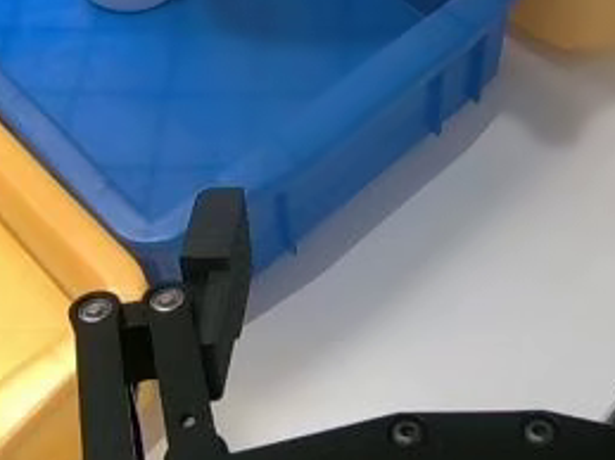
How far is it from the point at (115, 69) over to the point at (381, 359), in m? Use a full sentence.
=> The real-world distance between the point at (115, 69) and the point at (381, 359) is approximately 0.168 m.
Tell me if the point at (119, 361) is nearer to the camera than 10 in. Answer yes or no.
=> yes
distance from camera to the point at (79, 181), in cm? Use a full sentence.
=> In camera coordinates, the point at (79, 181) has a depth of 27.8 cm.
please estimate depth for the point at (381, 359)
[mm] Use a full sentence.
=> The point at (381, 359) is at a depth of 321 mm.
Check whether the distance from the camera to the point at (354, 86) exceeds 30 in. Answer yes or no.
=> no
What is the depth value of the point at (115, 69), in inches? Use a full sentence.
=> The z-distance from the camera to the point at (115, 69) is 15.5 in.
